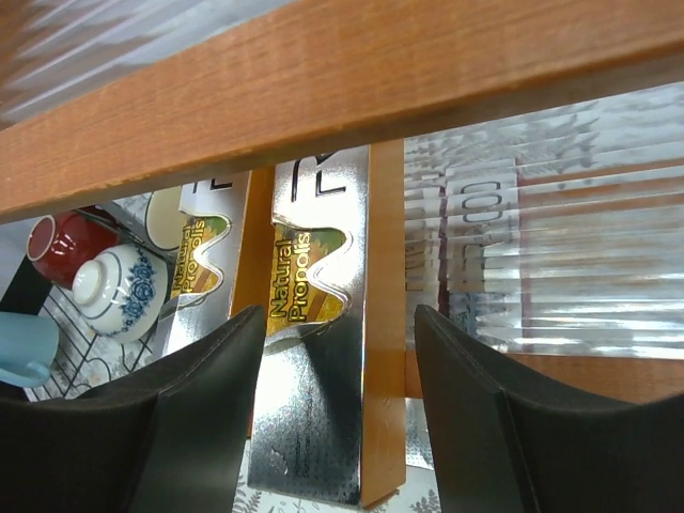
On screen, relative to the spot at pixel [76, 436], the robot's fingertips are higher.
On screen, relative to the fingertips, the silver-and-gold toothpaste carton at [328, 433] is lower.
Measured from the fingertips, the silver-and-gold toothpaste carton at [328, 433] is 4.0 cm away.
